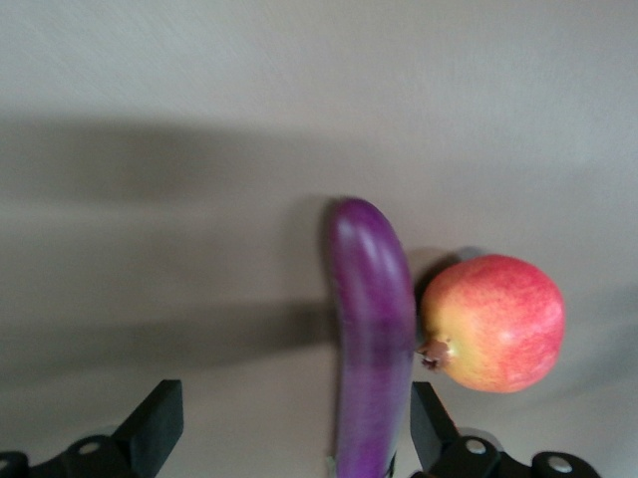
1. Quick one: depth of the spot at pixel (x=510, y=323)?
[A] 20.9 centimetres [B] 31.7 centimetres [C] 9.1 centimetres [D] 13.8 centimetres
A
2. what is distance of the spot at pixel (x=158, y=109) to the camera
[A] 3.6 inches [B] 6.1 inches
B
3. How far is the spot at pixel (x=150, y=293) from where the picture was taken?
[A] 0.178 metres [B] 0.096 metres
A
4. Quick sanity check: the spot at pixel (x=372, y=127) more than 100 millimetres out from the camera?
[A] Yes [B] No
A
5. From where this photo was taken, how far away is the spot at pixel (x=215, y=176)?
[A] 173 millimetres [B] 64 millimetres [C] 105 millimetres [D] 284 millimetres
A
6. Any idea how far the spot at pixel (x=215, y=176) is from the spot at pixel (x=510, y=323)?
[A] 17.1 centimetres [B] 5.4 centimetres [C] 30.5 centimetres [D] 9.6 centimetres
A
